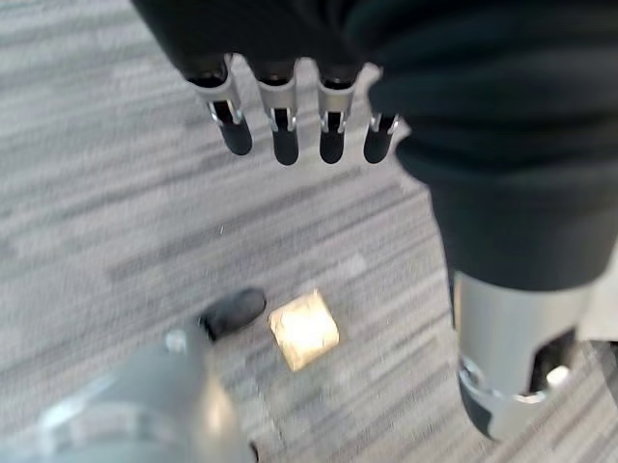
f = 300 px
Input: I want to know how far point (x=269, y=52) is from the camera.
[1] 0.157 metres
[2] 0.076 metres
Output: 2
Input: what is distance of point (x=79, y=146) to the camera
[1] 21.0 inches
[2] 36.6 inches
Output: 1
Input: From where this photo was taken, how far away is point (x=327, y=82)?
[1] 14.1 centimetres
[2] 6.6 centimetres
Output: 1
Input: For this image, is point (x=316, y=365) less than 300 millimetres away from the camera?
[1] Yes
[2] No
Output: 2
